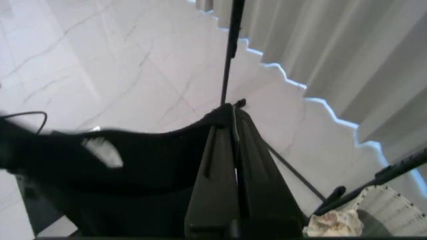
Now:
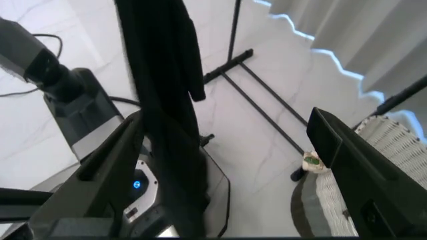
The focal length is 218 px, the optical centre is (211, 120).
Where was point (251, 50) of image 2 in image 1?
[243, 100]
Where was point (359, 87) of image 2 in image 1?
[354, 136]
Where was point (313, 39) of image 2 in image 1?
[305, 87]
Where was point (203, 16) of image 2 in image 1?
[197, 65]
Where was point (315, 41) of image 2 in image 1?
[307, 89]
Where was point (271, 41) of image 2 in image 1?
[264, 90]
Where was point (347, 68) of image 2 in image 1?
[341, 117]
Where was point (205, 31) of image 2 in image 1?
[198, 81]
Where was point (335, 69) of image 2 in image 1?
[328, 117]
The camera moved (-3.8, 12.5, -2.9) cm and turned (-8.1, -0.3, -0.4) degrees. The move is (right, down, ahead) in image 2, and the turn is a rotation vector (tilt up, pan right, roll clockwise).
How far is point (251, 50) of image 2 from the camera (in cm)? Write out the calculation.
Match in image 1: (243, 100)
Lens distortion: small
With the camera's turn undone = (243, 100) rotated by (8.1, 0.3, 0.4) degrees = (245, 69)
Disparity in y = 69 − 50 = 19 px
Pixels from centre = 69 − 120 = -51 px
Depth = (focal length × move down − pixels from centre × move ahead) / disparity = (218 × 12.5 − (-51) × (-2.9)) / 19 = (2725 − 147.9) / 19 = 2577.1 / 19 = 135.6 cm
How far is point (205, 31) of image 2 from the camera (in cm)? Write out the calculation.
Match in image 1: (198, 81)
Lens distortion: small
With the camera's turn undone = (198, 81) rotated by (8.1, 0.3, 0.4) degrees = (199, 48)
Disparity in y = 48 − 31 = 17 px
Pixels from centre = 48 − 120 = -72 px
Depth = (focal length × move down − pixels from centre × move ahead) / disparity = (218 × 12.5 − (-72) × (-2.9)) / 17 = (2725 − 208.8) / 17 = 2516.2 / 17 = 148.0 cm
